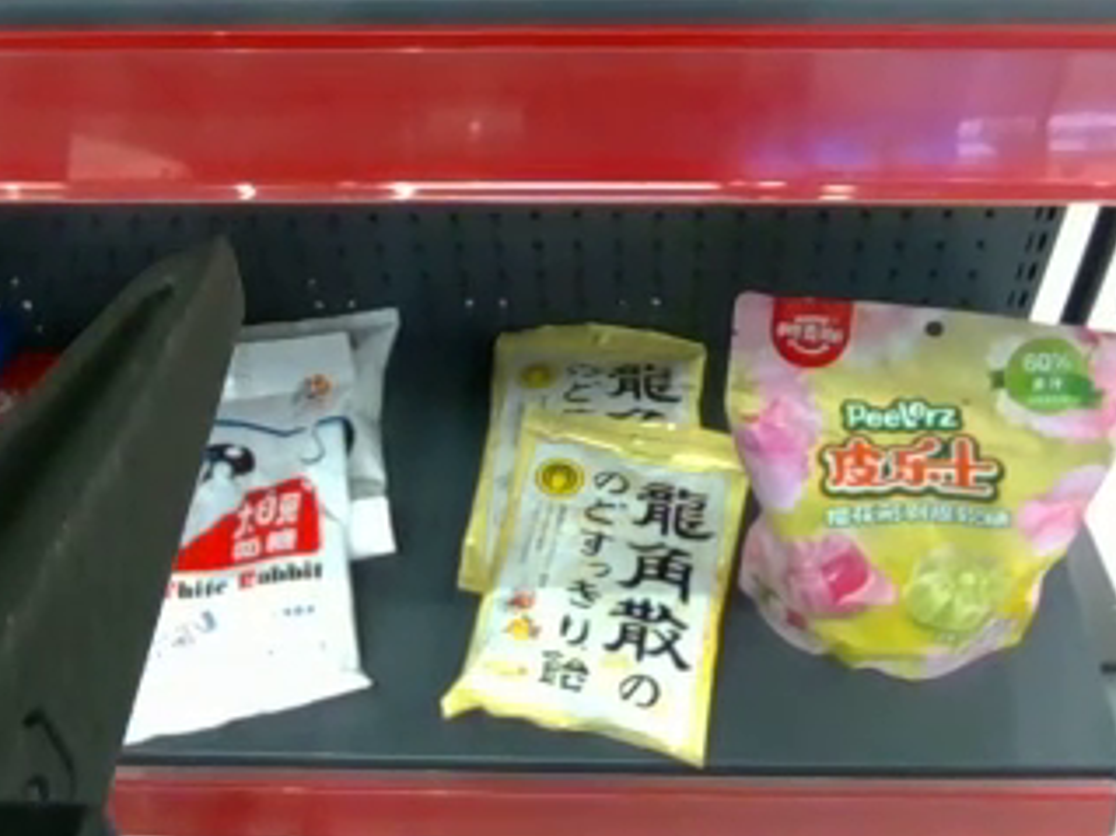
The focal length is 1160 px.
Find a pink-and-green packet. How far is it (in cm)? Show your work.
Pixel: (914, 512)
Edges: (747, 474), (1085, 511)
Span in pixels = √((1085 - 747)² + (511 - 474)²) = 340 px
Actual span ≈ 15.6 cm
Distance from the camera = focal length · actual span / span in pixels = 1160 · 15.6 / 340 = 53.2 cm
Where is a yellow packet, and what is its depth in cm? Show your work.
Pixel: (599, 547)
Edges: (493, 550), (726, 598)
Span in pixels = √((726 - 493)² + (598 - 550)²) = 238 px
Actual span ≈ 12.7 cm
Distance from the camera = focal length · actual span / span in pixels = 1160 · 12.7 / 238 = 61.9 cm
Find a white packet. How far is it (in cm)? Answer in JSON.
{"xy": [260, 561], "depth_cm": 61.2}
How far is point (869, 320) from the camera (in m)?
0.507
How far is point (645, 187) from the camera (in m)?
0.263
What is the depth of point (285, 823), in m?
0.592
